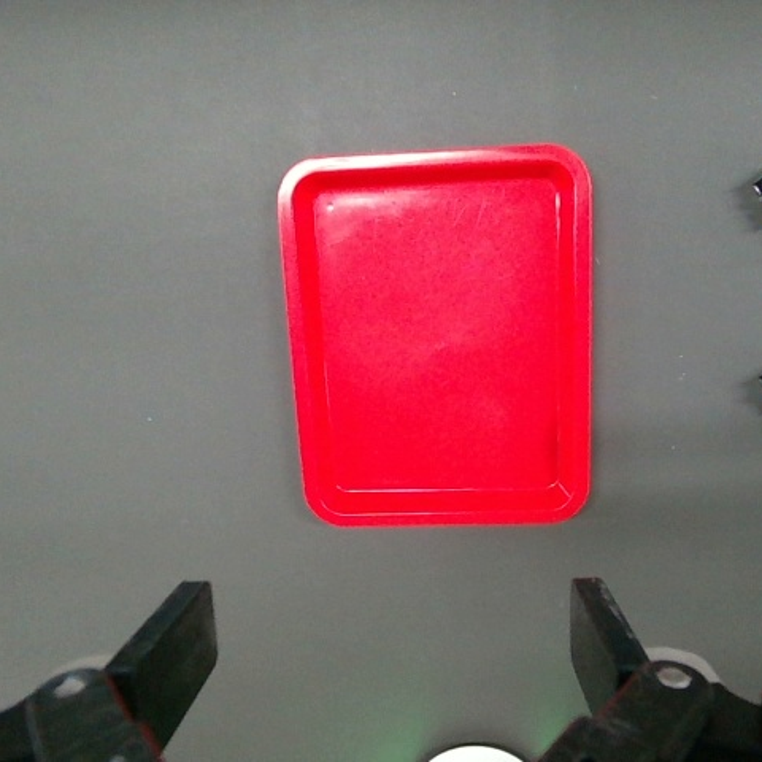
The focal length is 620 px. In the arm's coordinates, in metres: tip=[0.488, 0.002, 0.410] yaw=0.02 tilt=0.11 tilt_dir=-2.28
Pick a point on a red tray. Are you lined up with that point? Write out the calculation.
Red tray: pixel (437, 332)
Where the gripper would land: (456, 377)
Error right in the image ≈ -0.017 m
Error up in the image ≈ 0.041 m
Image right, in the arm's axes = (cos(yaw), sin(yaw)) = (cos(0.02), sin(0.02)) = (1.000, 0.020)
Image up, in the arm's axes = (-sin(yaw), cos(yaw)) = (-0.020, 1.000)
Move = error right · image right + error up · image up = -0.017 · (1.000, 0.020) + 0.041 · (-0.020, 1.000) = (-0.018, 0.041) m
Goal = tip + move = (0.488, 0.002) + (-0.018, 0.041) = (0.470, 0.043) m
Distance to move = √((-0.018)² + 0.041²) = 0.045 m
Lined up (within 0.02 m)? 0.045 ≥ 0.02, so no
